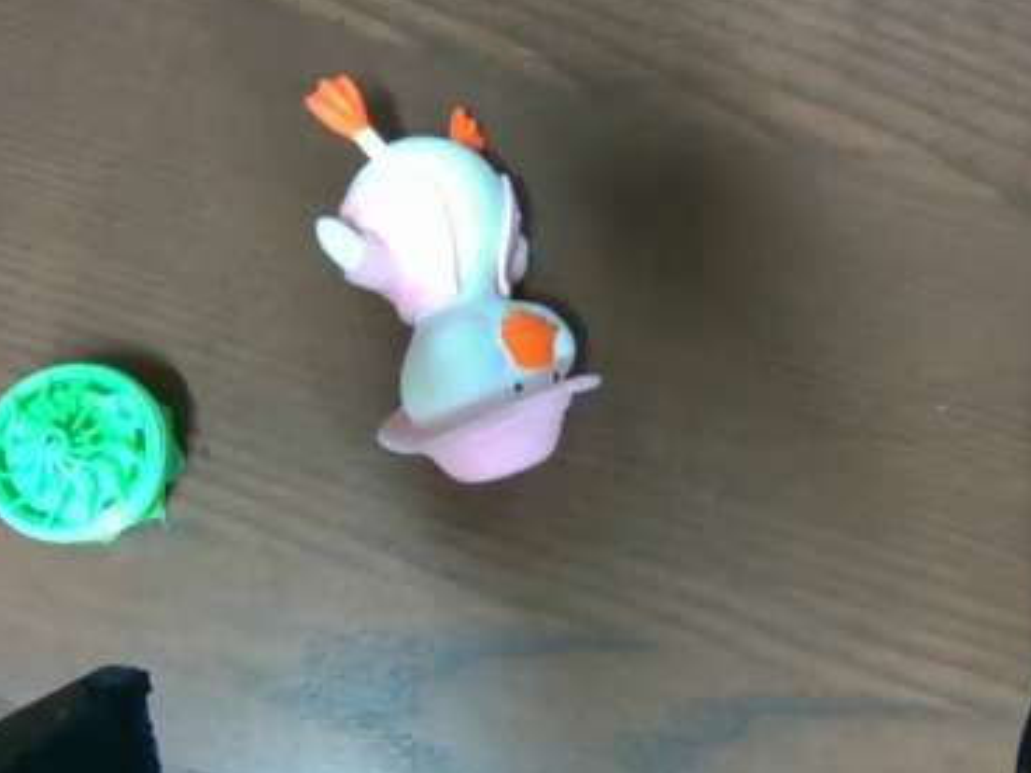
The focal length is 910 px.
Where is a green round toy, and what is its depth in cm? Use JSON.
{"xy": [79, 455], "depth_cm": 25.7}
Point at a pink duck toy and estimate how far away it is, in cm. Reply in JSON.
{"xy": [421, 239], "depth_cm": 25.9}
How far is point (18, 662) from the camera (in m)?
0.269
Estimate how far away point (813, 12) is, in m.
0.344
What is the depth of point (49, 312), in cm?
29.2
